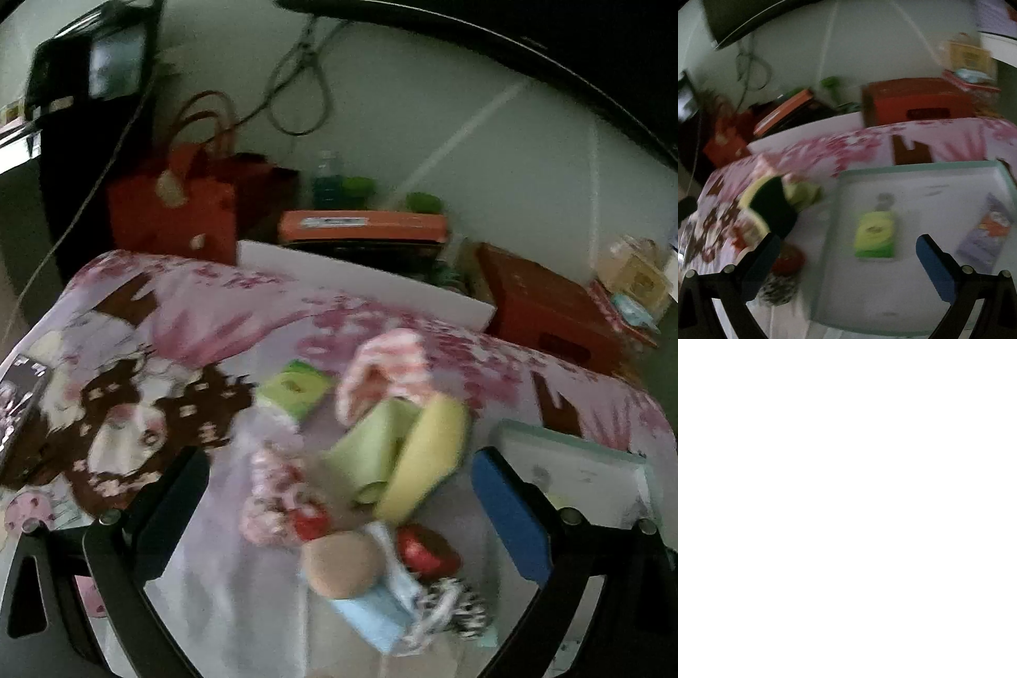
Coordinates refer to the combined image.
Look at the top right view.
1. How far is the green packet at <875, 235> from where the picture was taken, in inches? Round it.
7 in
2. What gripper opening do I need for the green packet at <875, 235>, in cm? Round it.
5 cm
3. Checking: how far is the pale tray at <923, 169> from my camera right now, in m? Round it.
0.24 m
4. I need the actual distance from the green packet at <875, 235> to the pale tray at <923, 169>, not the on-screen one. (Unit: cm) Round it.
14 cm
